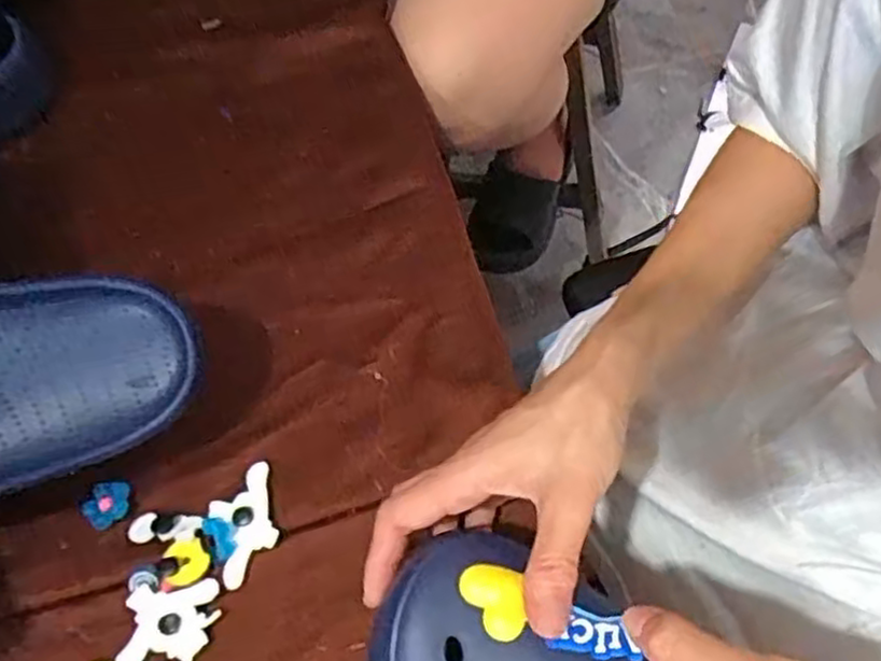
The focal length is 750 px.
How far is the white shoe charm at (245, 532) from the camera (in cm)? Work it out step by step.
Edge pixels: (264, 460), (228, 590)
Real size ≈ 7.1 cm
Size in the image = √((264 − 228)² + (590 − 460)²) = 135 px
Distance from the camera = focal length × real size ÷ size in the image = 750 × 7.1 ÷ 135 = 39.4 cm
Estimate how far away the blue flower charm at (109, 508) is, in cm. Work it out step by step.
Edge pixels: (79, 505), (131, 505)
Real size ≈ 2.8 cm
Size in the image = 131 − 79 = 52 px
Distance from the camera = focal length × real size ÷ size in the image = 750 × 2.8 ÷ 52 = 40.4 cm
